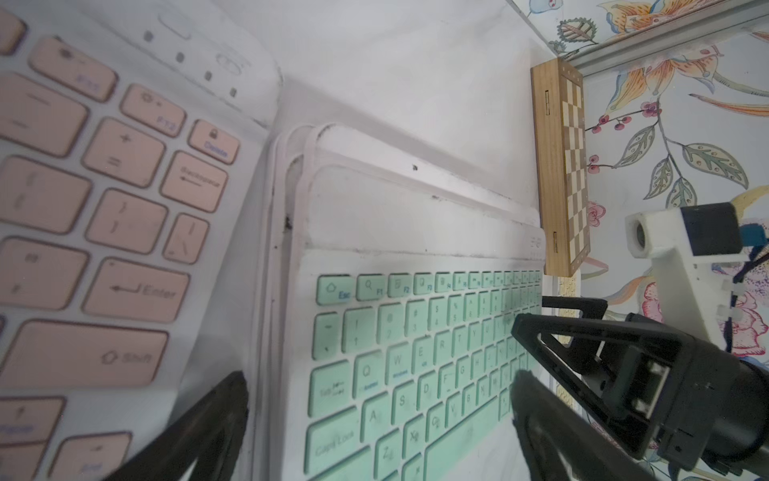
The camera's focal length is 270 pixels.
[request] Would lining up on the chessboard seen at 556,79 mean heading right?
[reply] Yes
[request] Figure out whether the mint keyboard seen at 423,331 lies left or right of the hand. Use a full sentence.
[reply] With respect to the fingers, the mint keyboard is located on the right.
[request] In this wrist-cam shot, should you move up or down to point straight at the chessboard seen at 556,79? Use a full sentence.
[reply] Seen from the hand camera, aiming at the chessboard seen at 556,79 calls for a shift up.
